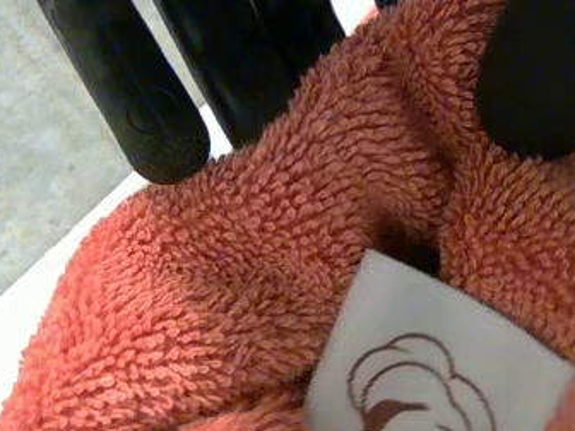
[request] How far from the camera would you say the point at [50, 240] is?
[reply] About 57.0 cm
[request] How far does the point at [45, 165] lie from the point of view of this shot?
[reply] About 56.4 cm
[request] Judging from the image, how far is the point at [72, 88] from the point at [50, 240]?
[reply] About 12.7 cm
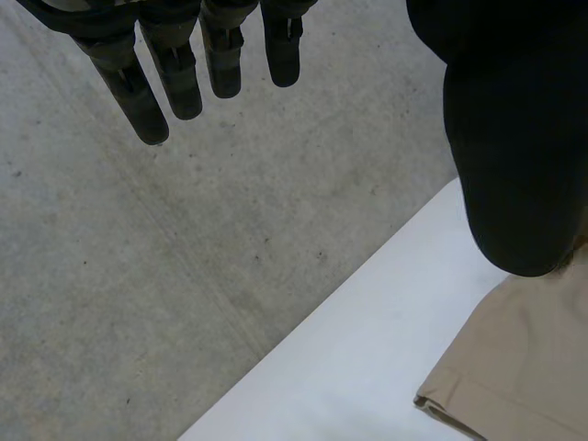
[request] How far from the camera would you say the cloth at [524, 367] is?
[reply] About 28.2 cm
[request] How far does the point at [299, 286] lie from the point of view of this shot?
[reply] About 71.3 cm
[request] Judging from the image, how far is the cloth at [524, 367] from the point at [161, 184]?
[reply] About 58.3 cm
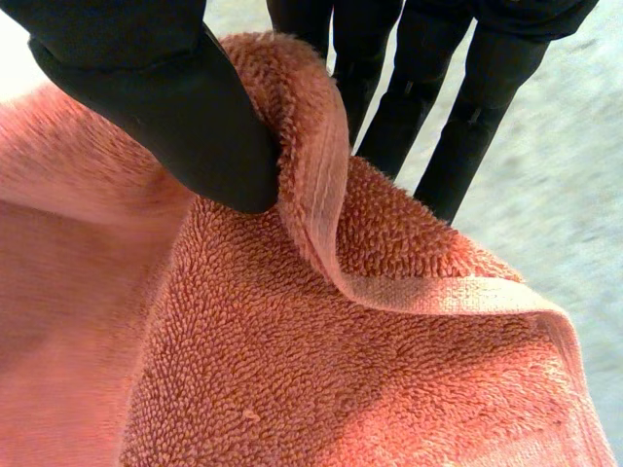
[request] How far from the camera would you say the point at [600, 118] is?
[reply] About 49.3 cm
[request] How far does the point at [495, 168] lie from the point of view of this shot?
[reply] About 54.3 cm
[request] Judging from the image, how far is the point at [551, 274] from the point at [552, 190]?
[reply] About 11.5 cm
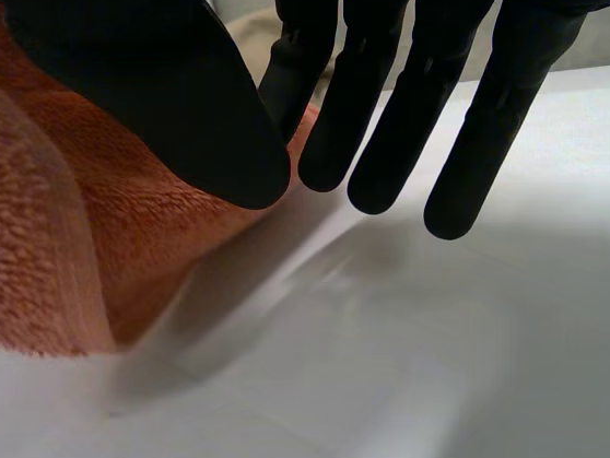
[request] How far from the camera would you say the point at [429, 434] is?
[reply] About 18.1 cm
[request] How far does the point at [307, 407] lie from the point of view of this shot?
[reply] About 20.7 cm
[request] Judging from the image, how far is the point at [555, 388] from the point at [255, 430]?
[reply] About 13.6 cm
